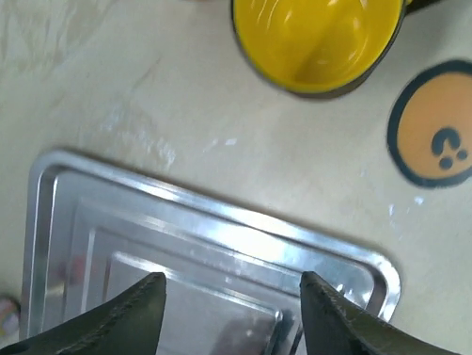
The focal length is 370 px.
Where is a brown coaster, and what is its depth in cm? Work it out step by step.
Position in the image: (449, 116)
Opposite edges: (448, 61), (448, 185)
Size in pixels = 185 - 61 = 124 px
Real size ≈ 8.9 cm
Distance from the camera = focal length × real size / size in pixels = 370 × 8.9 / 124 = 26.6 cm
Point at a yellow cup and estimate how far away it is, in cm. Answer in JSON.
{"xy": [316, 40], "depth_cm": 26.2}
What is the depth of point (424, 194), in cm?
28.3
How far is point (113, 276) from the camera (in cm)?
36.4
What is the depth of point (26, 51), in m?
0.320
